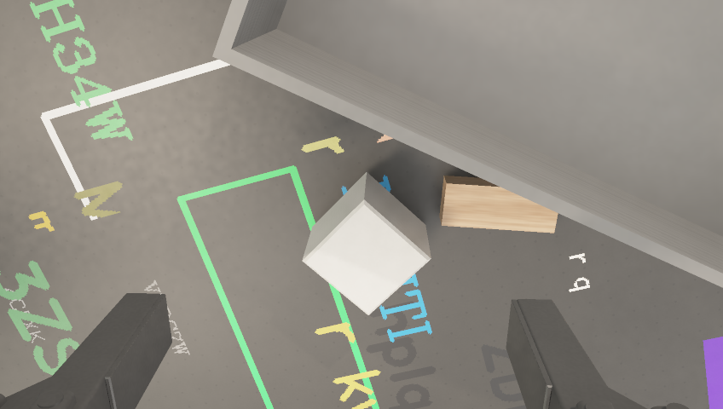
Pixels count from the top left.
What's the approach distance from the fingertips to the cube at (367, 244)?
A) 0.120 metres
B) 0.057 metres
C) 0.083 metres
B
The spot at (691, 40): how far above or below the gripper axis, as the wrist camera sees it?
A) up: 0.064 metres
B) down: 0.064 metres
A
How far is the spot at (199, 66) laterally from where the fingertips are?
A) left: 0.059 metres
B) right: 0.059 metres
A
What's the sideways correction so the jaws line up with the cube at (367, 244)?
right: 0.007 metres
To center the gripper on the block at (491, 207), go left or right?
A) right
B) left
A
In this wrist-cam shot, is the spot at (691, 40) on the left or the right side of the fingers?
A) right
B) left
A
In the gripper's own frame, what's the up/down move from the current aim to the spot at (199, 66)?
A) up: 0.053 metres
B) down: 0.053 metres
A
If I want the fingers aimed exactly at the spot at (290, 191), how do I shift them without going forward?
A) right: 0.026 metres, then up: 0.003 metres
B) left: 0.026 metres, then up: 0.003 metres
B
